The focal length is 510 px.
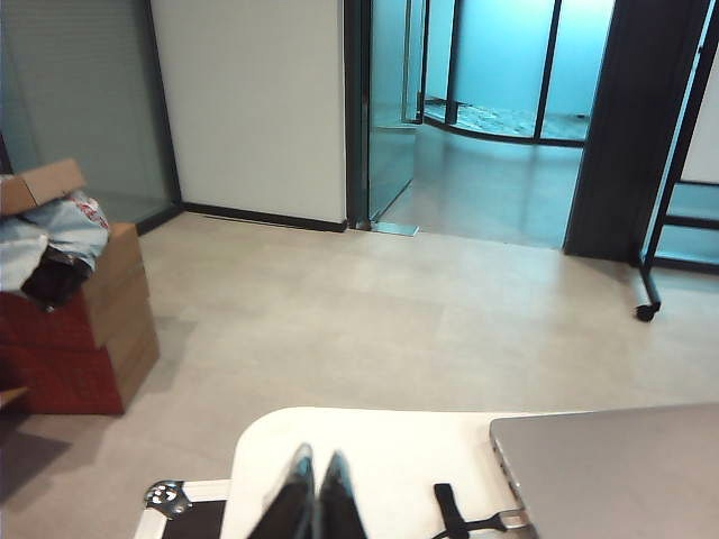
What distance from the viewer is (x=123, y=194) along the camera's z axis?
8.066 ft

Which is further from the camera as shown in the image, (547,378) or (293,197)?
(293,197)

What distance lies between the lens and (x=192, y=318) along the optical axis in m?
1.873

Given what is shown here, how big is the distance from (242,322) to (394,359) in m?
0.587

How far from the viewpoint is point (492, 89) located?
2.768m

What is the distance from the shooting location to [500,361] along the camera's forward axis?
1653mm

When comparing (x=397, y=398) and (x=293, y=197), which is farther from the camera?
(x=293, y=197)

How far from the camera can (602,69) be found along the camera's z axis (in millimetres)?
2018

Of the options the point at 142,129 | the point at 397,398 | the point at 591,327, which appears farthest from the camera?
the point at 142,129

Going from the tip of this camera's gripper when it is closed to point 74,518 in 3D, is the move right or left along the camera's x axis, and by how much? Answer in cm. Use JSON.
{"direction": "left", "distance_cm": 64.3}

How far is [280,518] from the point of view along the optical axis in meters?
0.079

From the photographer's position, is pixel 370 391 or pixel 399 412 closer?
pixel 399 412

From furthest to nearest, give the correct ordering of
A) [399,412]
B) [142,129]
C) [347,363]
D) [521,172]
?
1. [521,172]
2. [142,129]
3. [347,363]
4. [399,412]

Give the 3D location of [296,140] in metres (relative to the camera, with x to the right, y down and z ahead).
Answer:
(-0.356, -0.636, 2.492)

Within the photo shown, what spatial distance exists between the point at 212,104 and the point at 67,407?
165.0 cm

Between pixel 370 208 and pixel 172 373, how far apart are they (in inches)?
54.71

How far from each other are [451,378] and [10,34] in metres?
1.948

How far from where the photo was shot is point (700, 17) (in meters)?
1.802

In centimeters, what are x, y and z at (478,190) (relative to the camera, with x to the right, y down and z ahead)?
(67.3, -49.9, 315.0)

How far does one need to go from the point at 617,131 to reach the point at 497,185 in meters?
1.121

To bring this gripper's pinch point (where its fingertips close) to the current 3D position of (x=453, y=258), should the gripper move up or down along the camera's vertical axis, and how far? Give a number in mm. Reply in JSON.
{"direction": "up", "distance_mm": 94}

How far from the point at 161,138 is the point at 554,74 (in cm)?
206.3

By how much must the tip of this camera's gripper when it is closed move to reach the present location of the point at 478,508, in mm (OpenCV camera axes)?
(87, 132, 271)

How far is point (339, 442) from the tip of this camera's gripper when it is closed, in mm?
341

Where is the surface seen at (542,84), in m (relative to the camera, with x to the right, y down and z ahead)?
(0.899, -0.969, 2.664)

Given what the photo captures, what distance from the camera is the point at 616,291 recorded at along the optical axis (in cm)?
207.9

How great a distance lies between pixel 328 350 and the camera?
1693 mm
